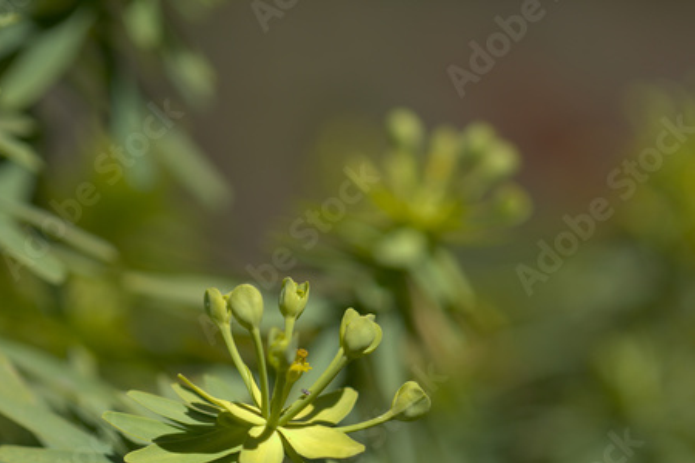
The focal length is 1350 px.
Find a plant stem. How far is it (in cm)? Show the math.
Location: (261, 371)
Endpoints: (254, 327), (267, 417)
Apparent size = sqrt((267 - 254)**2 + (417 - 327)**2) = 91 px
Physical size ~ 1.5 cm
Depth = focal length * physical size / apparent size = 1350 * 1.5 / 91 = 22.3 cm
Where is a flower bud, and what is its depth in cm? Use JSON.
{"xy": [359, 334], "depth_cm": 22.0}
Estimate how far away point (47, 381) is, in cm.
27.7
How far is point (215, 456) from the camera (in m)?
0.22
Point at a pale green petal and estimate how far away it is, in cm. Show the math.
Location: (322, 442)
Endpoints: (280, 432), (363, 449)
Apparent size = sqrt((363 - 280)**2 + (449 - 432)**2) = 85 px
Physical size ~ 1.4 cm
Depth = focal length * physical size / apparent size = 1350 * 1.4 / 85 = 22.2 cm
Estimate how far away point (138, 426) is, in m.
0.22
